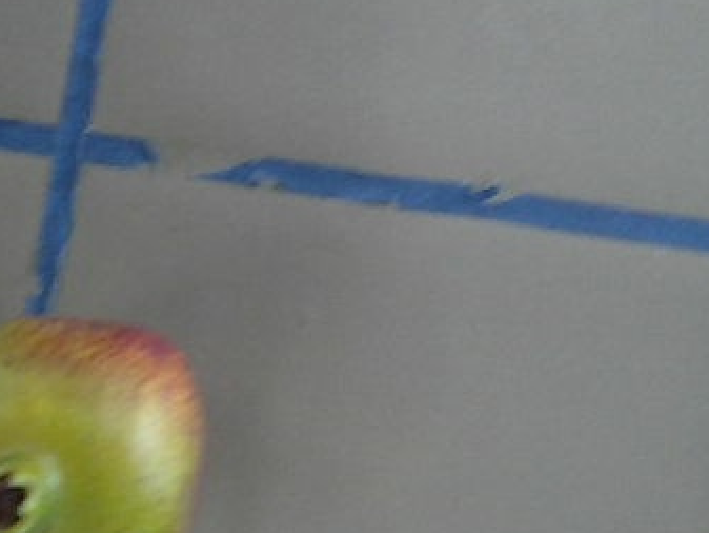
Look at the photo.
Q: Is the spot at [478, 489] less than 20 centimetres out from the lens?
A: No
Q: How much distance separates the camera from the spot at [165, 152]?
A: 0.299 metres
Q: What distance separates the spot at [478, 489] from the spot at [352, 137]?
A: 0.114 metres
